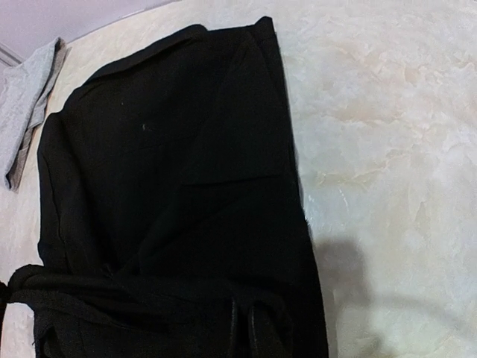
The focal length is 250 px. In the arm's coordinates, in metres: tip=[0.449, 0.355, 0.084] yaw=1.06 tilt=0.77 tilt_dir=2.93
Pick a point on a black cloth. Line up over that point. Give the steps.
Black cloth: pixel (176, 251)
Spot straight below the gripper: (266, 291)
Offset right in the picture ≈ -0.058 m
Offset up in the picture ≈ 0.025 m
Picture right, in the arm's axes = (cos(yaw), sin(yaw)) = (cos(1.06), sin(1.06)) = (0.489, 0.872)
Picture up, in the arm's axes = (-sin(yaw), cos(yaw)) = (-0.872, 0.489)
Move = offset right × picture right + offset up × picture up = -0.058 × (0.489, 0.872) + 0.025 × (-0.872, 0.489) = (-0.050, -0.038) m
New position = tip + move = (0.449, 0.355) + (-0.050, -0.038) = (0.399, 0.317) m
Length of the move = √((-0.050)² + (-0.038)²) = 0.063 m
Lined up to begin with (within 0.02 m)? 0.063 ≥ 0.02, so no
